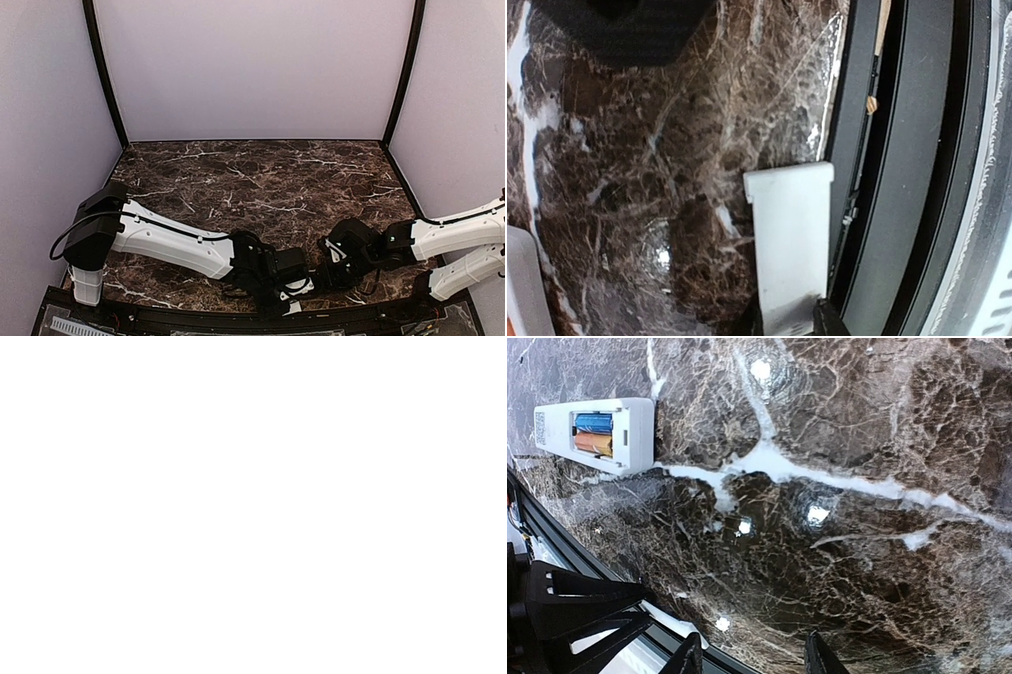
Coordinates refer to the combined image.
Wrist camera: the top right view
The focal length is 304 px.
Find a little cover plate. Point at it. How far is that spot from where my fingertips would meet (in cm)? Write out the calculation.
Where the fingertips would meet: pixel (789, 311), depth ≈ 9.2 cm
Little cover plate: pixel (790, 248), depth ≈ 8.8 cm
Forward = object depth - fingertip depth = 8.8 - 9.2 = -0.4 cm
Right of the fingertips ≈ 0.0 cm
Down from the fingertips ≈ -2.5 cm
Total distance = sqrt(forward^2 + right^2 + down^2) = sqrt((-0.4)^2 + 0.0^2 + (-2.5)^2) = 2.5 cm
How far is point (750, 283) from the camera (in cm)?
9.3
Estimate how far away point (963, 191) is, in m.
0.098
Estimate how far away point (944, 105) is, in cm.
9.4
